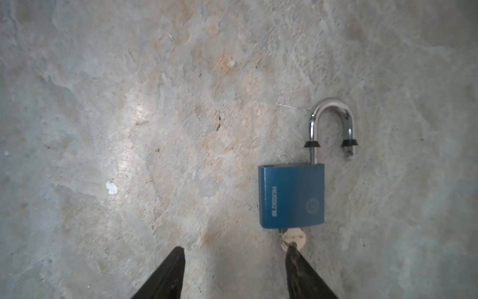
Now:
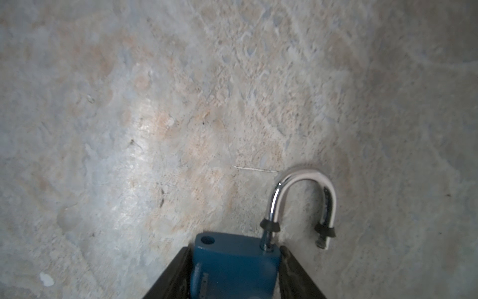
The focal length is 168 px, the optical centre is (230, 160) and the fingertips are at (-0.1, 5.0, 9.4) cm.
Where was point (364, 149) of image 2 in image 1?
[368, 99]
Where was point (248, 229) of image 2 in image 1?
[283, 154]
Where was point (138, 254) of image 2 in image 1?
[194, 170]
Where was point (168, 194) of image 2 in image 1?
[224, 120]
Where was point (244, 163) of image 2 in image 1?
[284, 101]
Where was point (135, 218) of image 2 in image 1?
[195, 138]
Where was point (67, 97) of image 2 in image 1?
[152, 33]
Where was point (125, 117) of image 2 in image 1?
[196, 55]
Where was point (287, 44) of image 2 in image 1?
[320, 17]
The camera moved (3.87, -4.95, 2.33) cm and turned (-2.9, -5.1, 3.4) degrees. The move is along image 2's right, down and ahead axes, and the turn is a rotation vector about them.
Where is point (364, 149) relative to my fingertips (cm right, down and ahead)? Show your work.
Same point in image 1: (368, 99)
Lens distortion: small
Without the rotation = (368, 99) rotated by (2.9, 5.1, -3.4) degrees = (394, 74)
Shift in y = 74 - 149 = -75 px
Pixels from centre = 74 - 160 = -86 px
Depth = (focal length * move down - pixels from centre * move ahead) / shift = (168 * (-4.95) - (-86) * 2.33) / (-75) = (-831.6 - (-200.38)) / (-75) = -631.22 / (-75) = 8.4 cm
Right of the camera = (x - centre x) * depth / focal length = (364 - 230) * 8.4 / 168 = 6.7 cm
Down from the camera = (y - centre y) * depth / focal length = (149 - 160) * 8.4 / 168 = -0.6 cm
From the fingertips = (right, down, depth) - fingertips = (6.7, -0.6, 8.4) - (-0.1, 5.0, 9.4) = (6.8, -5.6, -1.0) cm
Would the fingertips close on that exact spot? no
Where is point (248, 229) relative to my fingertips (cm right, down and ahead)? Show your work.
Same point in image 1: (283, 154)
Lens distortion: small
Without the rotation = (283, 154) rotated by (2.9, 5.1, -3.4) degrees = (299, 141)
Shift in y = 141 - 229 = -88 px
Pixels from centre = 141 - 160 = -19 px
Depth = (focal length * move down - pixels from centre * move ahead) / shift = (168 * (-4.95) - (-19) * 2.33) / (-88) = (-831.6 - (-44.27)) / (-88) = -787.33 / (-88) = 8.9 cm
Right of the camera: about 1.0 cm
Down from the camera: about 3.4 cm
From the fingertips = (right, down, depth) - fingertips = (1.0, 3.4, 8.9) - (-0.1, 5.0, 9.4) = (1.1, -1.6, -0.5) cm
Would the fingertips close on that exact spot? maybe
